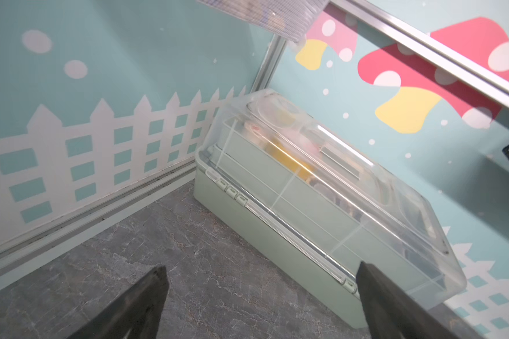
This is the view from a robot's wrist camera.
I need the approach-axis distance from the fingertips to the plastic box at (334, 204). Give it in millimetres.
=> 146
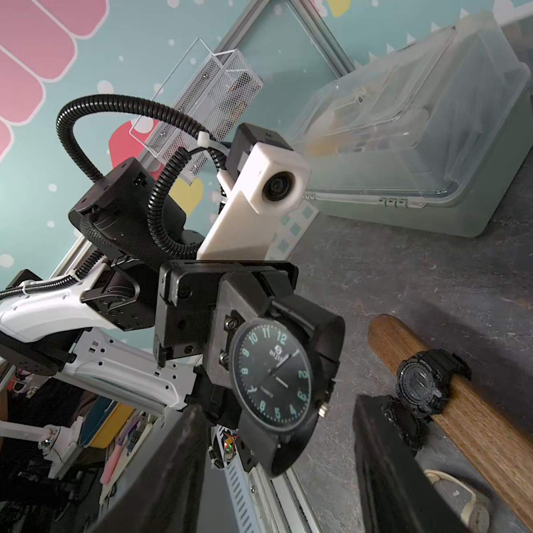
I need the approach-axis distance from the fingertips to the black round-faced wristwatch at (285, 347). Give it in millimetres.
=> 54
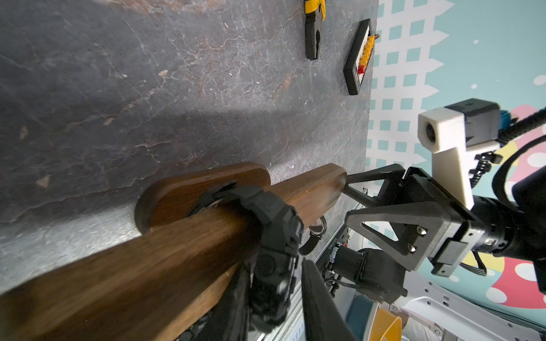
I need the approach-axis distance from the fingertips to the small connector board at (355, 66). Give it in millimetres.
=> 366
